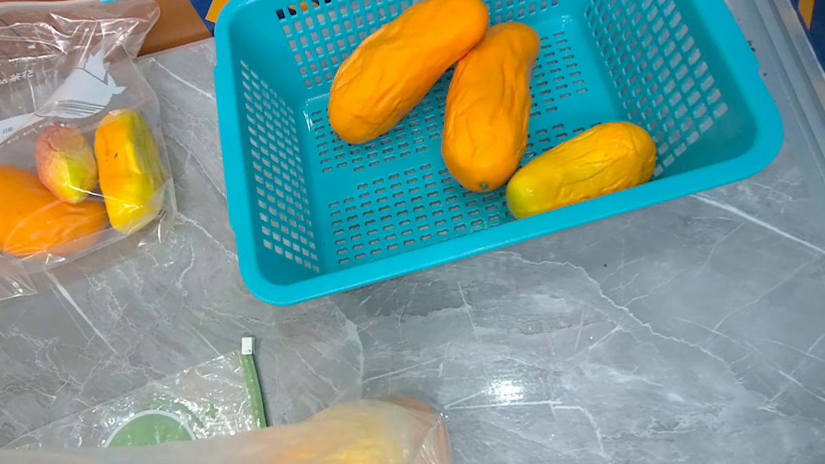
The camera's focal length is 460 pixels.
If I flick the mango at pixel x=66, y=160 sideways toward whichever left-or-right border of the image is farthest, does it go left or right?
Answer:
right
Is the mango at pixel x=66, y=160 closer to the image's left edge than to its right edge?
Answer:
yes
